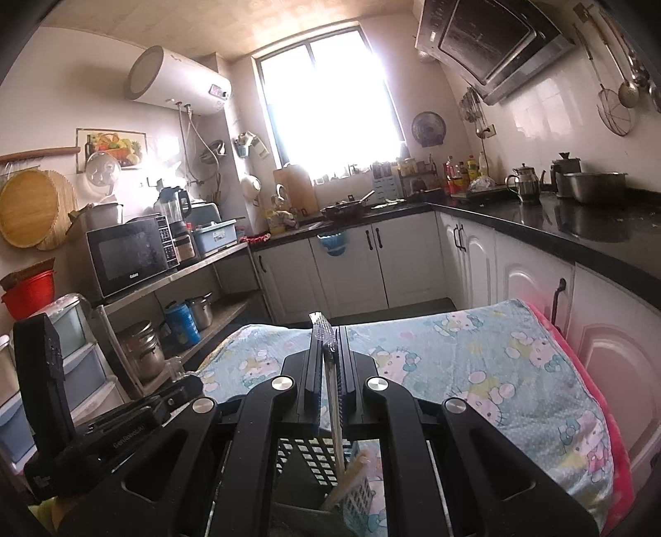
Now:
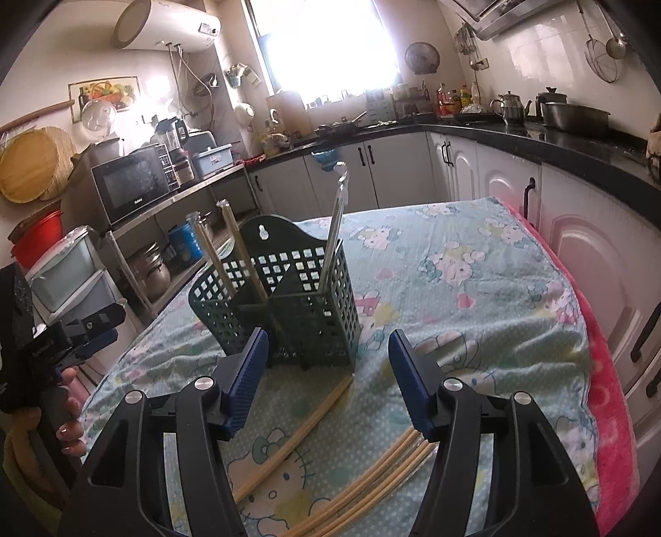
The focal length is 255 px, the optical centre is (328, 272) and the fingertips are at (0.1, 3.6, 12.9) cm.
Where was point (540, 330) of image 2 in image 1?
[568, 485]
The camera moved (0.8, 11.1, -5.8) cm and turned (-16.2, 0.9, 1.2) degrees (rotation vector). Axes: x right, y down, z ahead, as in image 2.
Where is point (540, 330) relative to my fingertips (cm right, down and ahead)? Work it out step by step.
Same point in image 1: (568, 485)
Lens distortion: too large to triangulate
Depth: about 19.9 cm
Right of the camera: about 23.1 cm
Down from the camera: about 6.4 cm
Offset = (right, down, depth) - fingertips = (23.1, 6.4, 19.9) - (0.1, 3.6, 12.9) = (23.0, 2.8, 7.0) cm
Would closing now pinch that exact spot? no
